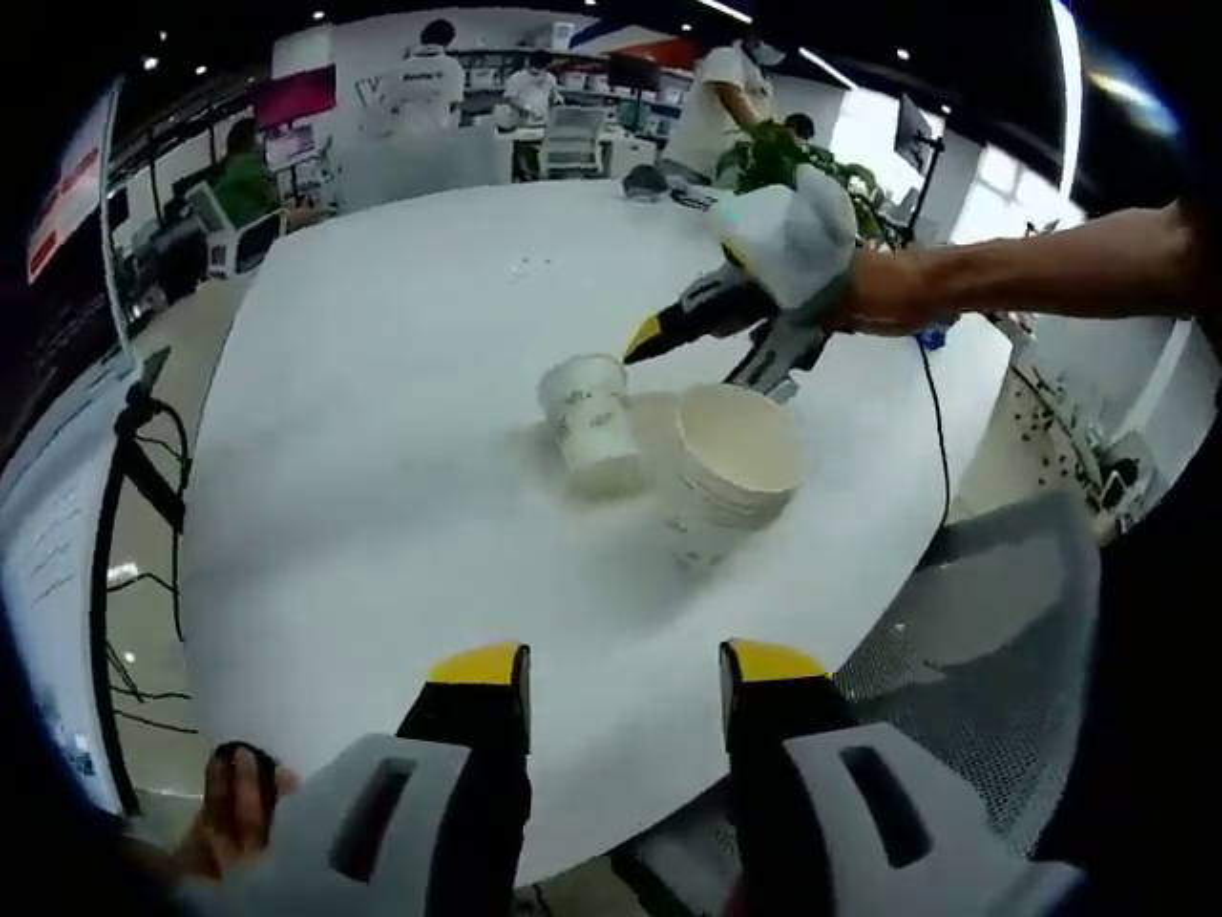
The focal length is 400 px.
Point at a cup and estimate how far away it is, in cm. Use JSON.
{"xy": [583, 392], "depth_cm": 27.6}
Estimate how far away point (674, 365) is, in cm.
41.7
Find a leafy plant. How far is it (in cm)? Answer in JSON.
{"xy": [770, 153], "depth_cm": 59.3}
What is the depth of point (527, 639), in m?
0.222
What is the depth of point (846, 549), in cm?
29.7
